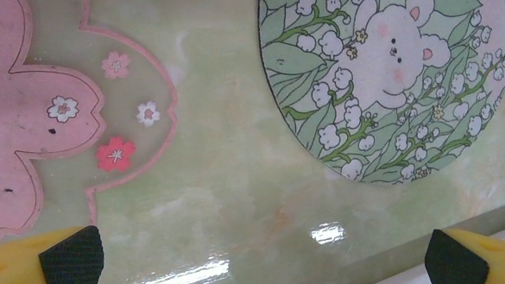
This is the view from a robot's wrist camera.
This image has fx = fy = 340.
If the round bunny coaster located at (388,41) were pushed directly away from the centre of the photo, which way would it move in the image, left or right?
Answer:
Right.
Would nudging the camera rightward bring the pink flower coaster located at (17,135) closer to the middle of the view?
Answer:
No.
